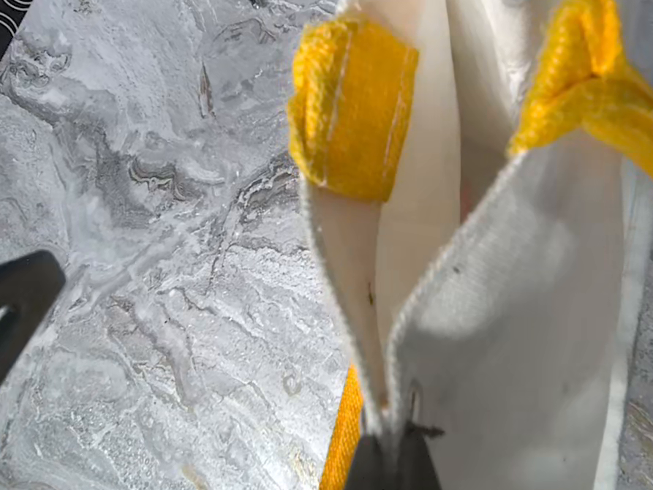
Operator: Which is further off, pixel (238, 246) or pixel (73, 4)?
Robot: Pixel (73, 4) is farther.
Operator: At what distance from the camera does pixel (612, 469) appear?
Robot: Pixel (612, 469) sits about 258 mm away.
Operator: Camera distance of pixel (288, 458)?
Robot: 336 mm from the camera.
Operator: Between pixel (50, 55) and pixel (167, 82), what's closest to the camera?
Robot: Pixel (167, 82) is nearer the lens.
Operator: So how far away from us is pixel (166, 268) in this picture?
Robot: It's roughly 407 mm from the lens.
